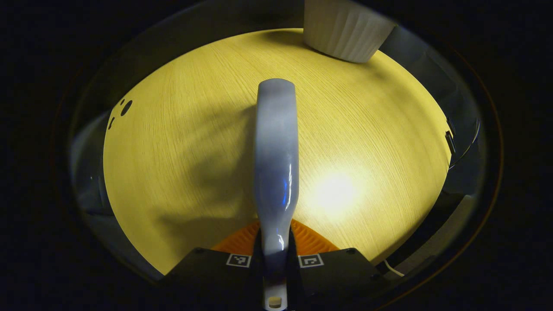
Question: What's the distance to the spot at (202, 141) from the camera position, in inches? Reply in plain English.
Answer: Looking through the camera, the spot at (202, 141) is about 5.8 inches away.

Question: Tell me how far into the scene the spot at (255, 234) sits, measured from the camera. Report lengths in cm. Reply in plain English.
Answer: The estimated depth of the spot at (255, 234) from the camera is 10.0 centimeters.

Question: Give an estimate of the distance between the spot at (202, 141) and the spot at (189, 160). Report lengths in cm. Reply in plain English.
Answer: The spot at (189, 160) lies at a distance from the spot at (202, 141) of about 3.1 centimeters.

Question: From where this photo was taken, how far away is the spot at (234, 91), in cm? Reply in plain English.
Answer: Seen from the camera, the spot at (234, 91) lies at a depth of 16.2 centimeters.

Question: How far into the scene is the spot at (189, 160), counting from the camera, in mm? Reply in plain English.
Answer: In this image, the depth of the spot at (189, 160) is roughly 144 millimeters.

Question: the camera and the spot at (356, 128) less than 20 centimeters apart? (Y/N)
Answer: Y.

